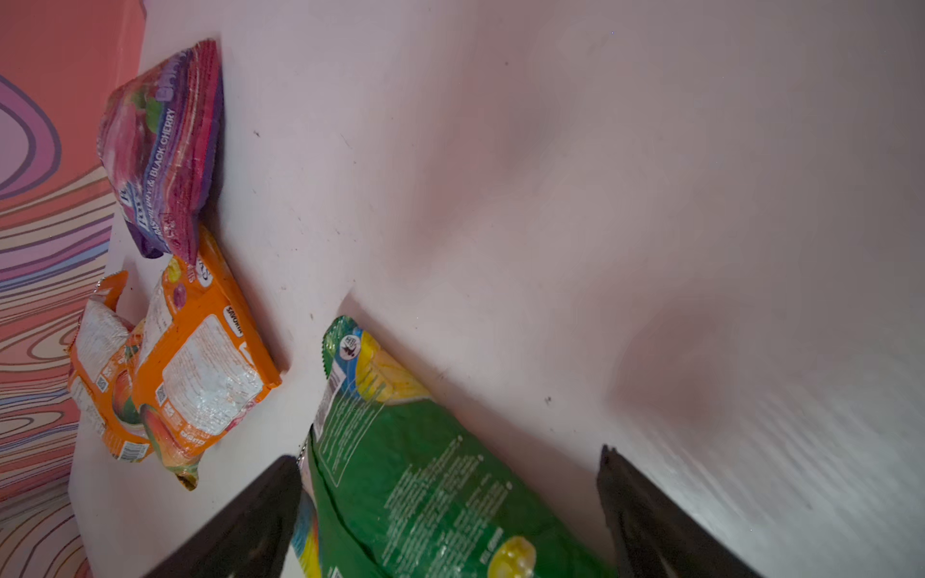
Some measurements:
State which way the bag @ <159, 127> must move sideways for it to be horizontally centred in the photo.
right
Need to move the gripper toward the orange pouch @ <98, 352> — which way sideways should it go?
left
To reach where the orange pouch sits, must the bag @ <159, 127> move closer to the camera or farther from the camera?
farther
